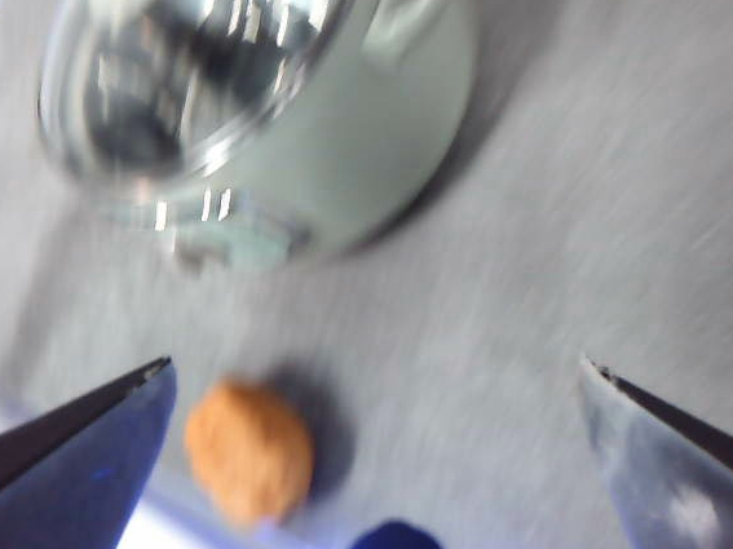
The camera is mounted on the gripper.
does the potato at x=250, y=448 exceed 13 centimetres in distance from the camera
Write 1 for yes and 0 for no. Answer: 1
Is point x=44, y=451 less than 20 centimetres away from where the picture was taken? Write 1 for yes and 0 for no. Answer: 1
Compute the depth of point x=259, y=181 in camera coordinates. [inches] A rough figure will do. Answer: Point x=259, y=181 sits about 11 inches away.
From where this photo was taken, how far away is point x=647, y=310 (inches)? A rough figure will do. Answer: The camera is 11 inches from point x=647, y=310.
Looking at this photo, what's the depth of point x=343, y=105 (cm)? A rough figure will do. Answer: I'd say 26 centimetres.
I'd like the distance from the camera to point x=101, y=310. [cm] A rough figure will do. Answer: Around 50 centimetres.
